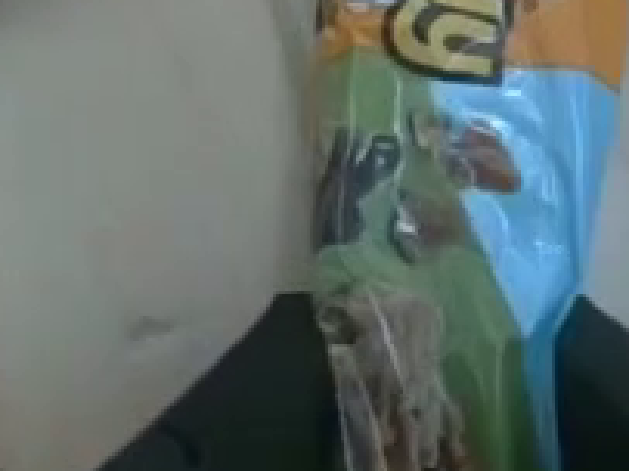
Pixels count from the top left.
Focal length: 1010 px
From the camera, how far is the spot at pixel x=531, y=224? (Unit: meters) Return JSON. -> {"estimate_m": 0.099}
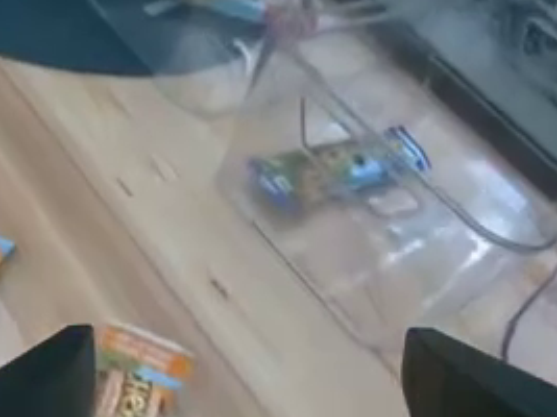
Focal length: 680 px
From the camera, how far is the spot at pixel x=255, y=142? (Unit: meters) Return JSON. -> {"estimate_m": 0.387}
